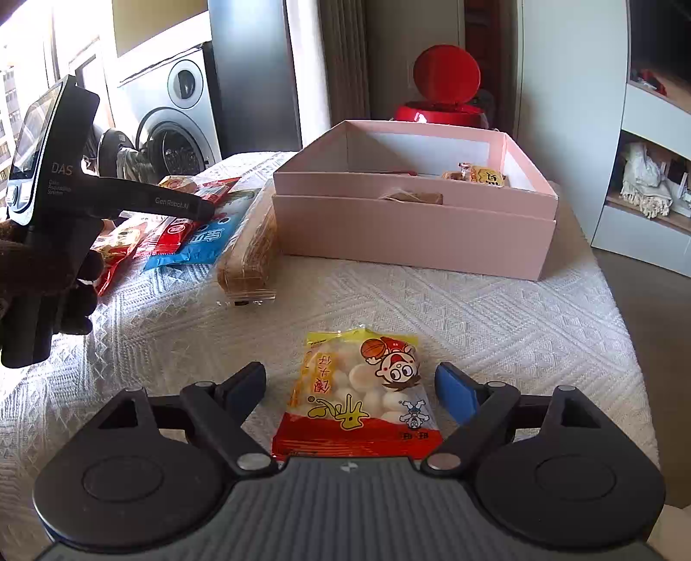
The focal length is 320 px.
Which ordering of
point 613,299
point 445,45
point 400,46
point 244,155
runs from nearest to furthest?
point 613,299
point 244,155
point 445,45
point 400,46

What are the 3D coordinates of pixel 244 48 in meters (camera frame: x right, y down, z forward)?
(-0.305, -0.704, 0.699)

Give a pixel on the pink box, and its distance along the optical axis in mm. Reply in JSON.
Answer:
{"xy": [415, 233], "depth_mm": 212}

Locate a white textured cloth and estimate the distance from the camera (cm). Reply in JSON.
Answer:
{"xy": [475, 311], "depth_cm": 19.1}

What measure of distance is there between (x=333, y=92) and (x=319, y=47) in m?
0.121

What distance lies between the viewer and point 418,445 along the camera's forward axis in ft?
0.345

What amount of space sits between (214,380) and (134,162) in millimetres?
1178

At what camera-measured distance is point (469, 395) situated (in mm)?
98

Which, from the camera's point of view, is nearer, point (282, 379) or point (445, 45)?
point (282, 379)

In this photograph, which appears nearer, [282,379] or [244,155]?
[282,379]

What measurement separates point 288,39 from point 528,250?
801 millimetres

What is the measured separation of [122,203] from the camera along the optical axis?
0.163 meters

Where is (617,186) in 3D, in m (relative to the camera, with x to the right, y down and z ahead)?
(1.161, -0.454, 0.977)

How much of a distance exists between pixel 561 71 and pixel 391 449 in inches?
50.79

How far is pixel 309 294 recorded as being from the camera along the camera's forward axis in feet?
0.699

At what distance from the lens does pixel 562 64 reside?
0.735m

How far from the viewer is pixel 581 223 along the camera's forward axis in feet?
3.559

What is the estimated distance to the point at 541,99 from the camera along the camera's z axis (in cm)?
86.2

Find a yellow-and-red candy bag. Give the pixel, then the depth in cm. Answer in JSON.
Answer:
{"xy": [363, 397], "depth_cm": 13.4}

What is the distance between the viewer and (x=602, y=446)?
49 mm
